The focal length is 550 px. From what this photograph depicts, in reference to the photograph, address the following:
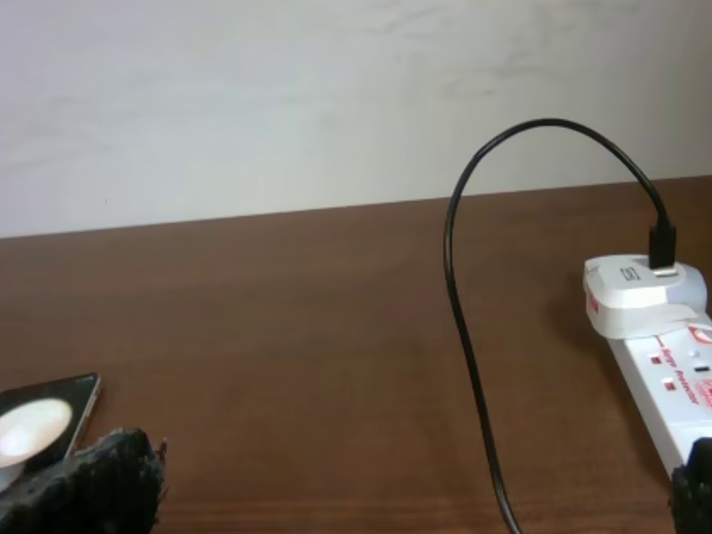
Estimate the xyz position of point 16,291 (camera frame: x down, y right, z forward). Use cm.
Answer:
(2.3, -32.0, 56.6)

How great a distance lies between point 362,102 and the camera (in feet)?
1.879

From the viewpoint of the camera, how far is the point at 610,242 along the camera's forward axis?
1.571 ft

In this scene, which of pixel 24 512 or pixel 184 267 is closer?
pixel 24 512

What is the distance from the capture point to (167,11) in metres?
0.548

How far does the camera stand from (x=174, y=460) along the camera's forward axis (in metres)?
0.340

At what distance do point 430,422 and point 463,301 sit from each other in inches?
5.13

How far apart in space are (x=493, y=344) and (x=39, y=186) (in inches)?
21.17

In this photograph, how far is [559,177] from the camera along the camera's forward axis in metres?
0.590

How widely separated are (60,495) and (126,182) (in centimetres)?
61.4

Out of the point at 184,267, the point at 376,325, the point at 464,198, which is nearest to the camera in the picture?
the point at 376,325

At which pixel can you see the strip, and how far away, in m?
(709, 388), 0.277 m

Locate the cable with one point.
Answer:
(469, 346)

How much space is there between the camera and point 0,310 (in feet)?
1.758

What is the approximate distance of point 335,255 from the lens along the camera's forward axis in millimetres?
533

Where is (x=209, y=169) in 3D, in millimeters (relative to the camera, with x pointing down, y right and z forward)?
(-107, -156, 623)

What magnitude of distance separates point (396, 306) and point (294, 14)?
30.5cm

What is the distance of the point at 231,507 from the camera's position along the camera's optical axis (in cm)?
30.3

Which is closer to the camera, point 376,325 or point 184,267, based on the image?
point 376,325
